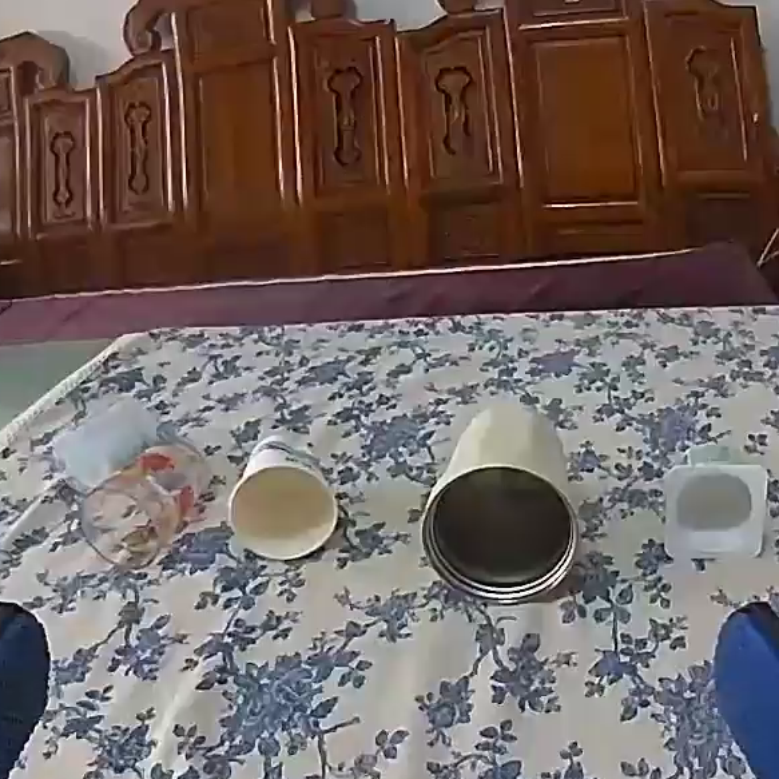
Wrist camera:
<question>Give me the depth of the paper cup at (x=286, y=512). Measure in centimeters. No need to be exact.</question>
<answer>55 centimeters</answer>
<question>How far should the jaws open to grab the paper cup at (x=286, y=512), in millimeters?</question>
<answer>72 millimeters</answer>
